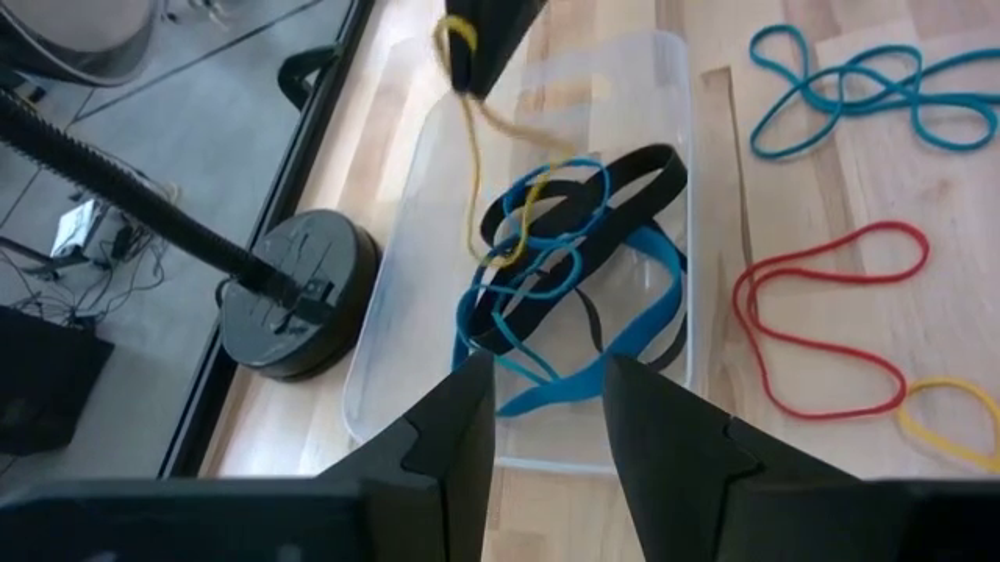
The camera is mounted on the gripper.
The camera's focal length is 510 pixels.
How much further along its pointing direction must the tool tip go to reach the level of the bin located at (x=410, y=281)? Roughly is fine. about 23 cm
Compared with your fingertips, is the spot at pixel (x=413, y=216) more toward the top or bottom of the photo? top
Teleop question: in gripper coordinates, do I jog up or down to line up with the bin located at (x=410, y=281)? down
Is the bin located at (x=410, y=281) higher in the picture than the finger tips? yes
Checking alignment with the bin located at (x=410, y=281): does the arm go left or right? left
